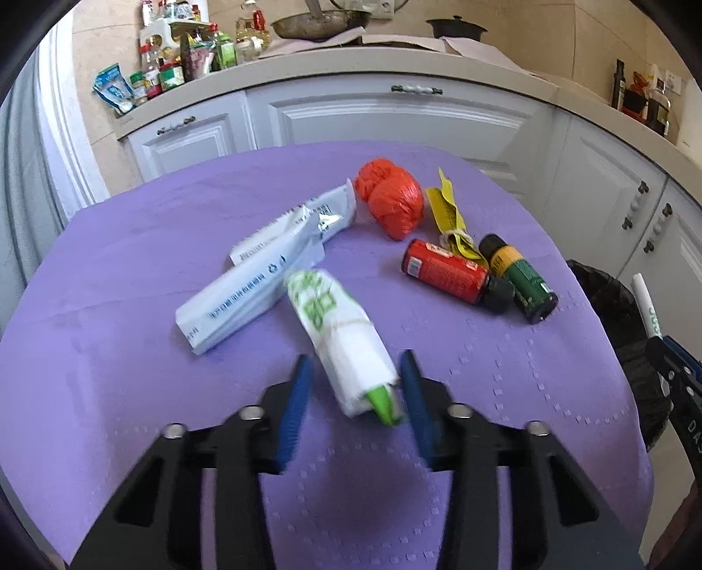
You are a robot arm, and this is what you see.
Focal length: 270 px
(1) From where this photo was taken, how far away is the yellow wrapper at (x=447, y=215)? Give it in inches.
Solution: 7.4 in or so.
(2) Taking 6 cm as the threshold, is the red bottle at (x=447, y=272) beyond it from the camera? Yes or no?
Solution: yes
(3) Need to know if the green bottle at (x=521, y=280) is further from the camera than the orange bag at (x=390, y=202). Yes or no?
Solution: no
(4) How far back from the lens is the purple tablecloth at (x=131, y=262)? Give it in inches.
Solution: Roughly 7.9 in from the viewpoint.
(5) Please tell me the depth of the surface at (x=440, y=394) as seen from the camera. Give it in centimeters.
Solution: Looks like 8.6 cm.
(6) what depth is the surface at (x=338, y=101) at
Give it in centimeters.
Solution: Looks like 49.7 cm.
